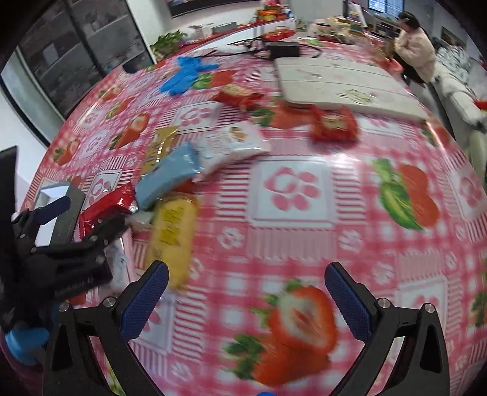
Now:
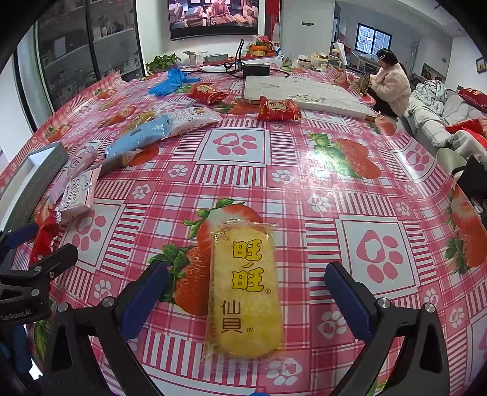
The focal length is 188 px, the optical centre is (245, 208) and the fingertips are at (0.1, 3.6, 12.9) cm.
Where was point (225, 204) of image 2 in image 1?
[295, 287]
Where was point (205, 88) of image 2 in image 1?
[234, 90]
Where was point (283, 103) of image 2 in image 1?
[343, 119]
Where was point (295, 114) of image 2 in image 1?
[353, 130]
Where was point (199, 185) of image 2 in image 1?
[261, 262]
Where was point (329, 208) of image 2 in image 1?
[391, 277]
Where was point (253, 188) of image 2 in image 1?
[323, 262]
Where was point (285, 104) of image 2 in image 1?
[346, 120]
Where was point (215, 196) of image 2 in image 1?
[282, 276]
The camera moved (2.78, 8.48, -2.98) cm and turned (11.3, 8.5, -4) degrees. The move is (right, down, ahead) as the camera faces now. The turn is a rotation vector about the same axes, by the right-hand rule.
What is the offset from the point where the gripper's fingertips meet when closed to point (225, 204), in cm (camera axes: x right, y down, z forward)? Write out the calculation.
Match in image 1: (295, 287)
Lens distortion: small
With the camera's turn undone = (295, 287) rotated by (-11.3, -8.5, 4) degrees = (263, 335)
Disparity in y = 335 - 204 = 131 px
Pixels from centre = 335 - 208 = 127 px
Depth = (focal length × move down - pixels from centre × move ahead) / disparity = (188 × 8.48 - 127 × (-2.98)) / 131 = (1594.24 - (-378.46)) / 131 = 1972.7 / 131 = 15.1 cm
Right of the camera = (x - centre x) × depth / focal length = (225 - 245) × 15.1 / 188 = -1.6 cm
Down from the camera = (y - centre y) × depth / focal length = (204 - 208) × 15.1 / 188 = -0.3 cm
From the fingertips = (right, down, depth) - fingertips = (-1.6, -0.3, 15.1) - (0.1, 3.6, 12.9) = (-1.7, -3.9, 2.2) cm
Is that point where the fingertips would close? no
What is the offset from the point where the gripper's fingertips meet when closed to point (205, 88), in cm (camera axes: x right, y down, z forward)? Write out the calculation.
Match in image 1: (234, 90)
Lens distortion: too large to triangulate
Estimated depth ≈ 24.7 cm
Right of the camera ≈ -6.3 cm
Down from the camera ≈ -18.8 cm
From the fingertips = (right, down, depth) - fingertips = (-6.3, -18.8, 24.7) - (0.1, 3.6, 12.9) = (-6.4, -22.4, 11.8) cm
Is that point where the fingertips would close? no
